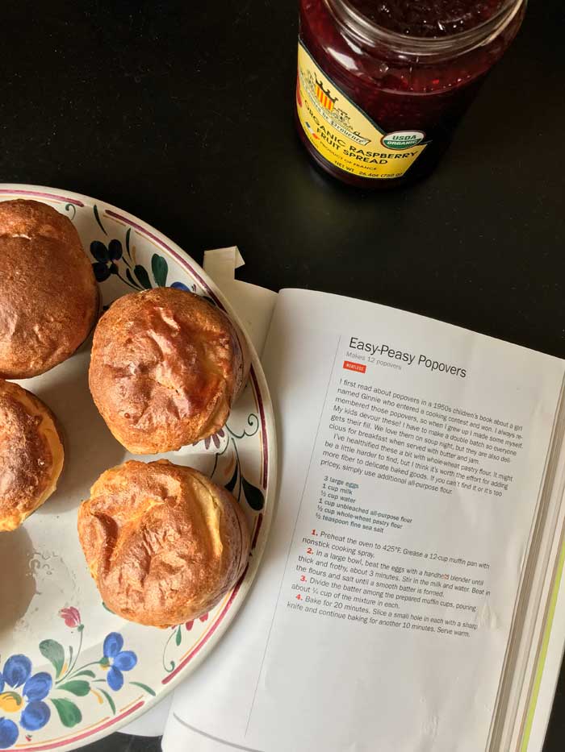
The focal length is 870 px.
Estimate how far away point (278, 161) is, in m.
0.479
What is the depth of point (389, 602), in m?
0.455
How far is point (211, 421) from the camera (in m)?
0.410
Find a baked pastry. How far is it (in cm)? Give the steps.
Position in the image: (162, 542)
Edge pixels: (91, 490), (228, 590)
Size in the image = sqrt((228 - 91)**2 + (590 - 490)**2) = 170 px
Real size ~ 7.8 cm
Distance = focal length * real size / size in the image = 870 * 7.8 / 170 = 39.9 cm
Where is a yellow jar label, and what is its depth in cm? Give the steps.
Position in the image: (349, 127)
Edge pixels: (298, 84), (403, 174)
Size in the image = sqrt((403 - 298)**2 + (174 - 84)**2) = 138 px
Real size ~ 6.6 cm
Distance = focal length * real size / size in the image = 870 * 6.6 / 138 = 41.6 cm
